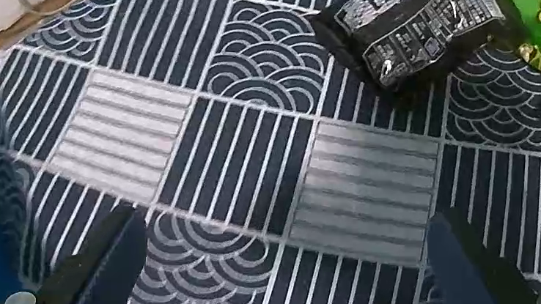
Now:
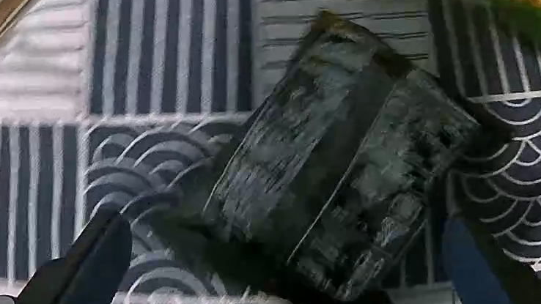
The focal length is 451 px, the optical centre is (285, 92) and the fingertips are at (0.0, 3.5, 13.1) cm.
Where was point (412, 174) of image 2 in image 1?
[441, 29]
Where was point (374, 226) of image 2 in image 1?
[413, 51]
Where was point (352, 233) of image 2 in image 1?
[400, 51]
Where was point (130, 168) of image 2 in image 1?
[256, 27]
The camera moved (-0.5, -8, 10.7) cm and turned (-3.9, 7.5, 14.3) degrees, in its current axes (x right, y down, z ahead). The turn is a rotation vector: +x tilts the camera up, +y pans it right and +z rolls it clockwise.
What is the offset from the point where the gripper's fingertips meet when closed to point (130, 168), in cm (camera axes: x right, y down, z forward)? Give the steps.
Match in image 1: (256, 27)
Lens distortion: small
Corrected for the turn = (256, 27) rotated by (3.9, -7.5, -14.3) degrees = (176, 11)
Disparity in y = 11 - 168 = -157 px
Pixels from centre = 11 - 92 = -81 px
Depth = (focal length × move down - pixels from centre × move ahead) / disparity = (451 × (-8) - (-81) × 10.7) / (-157) = (-3608 - (-866.7)) / (-157) = -2741.3 / (-157) = 17.5 cm
Right of the camera ≈ -6.3 cm
Down from the camera ≈ 3.1 cm
From the fingertips = (right, down, depth) - fingertips = (-6.3, 3.1, 17.5) - (0.0, 3.5, 13.1) = (-6.3, -0.4, 4.4) cm
If I closed now, would that point be between the fingertips? no
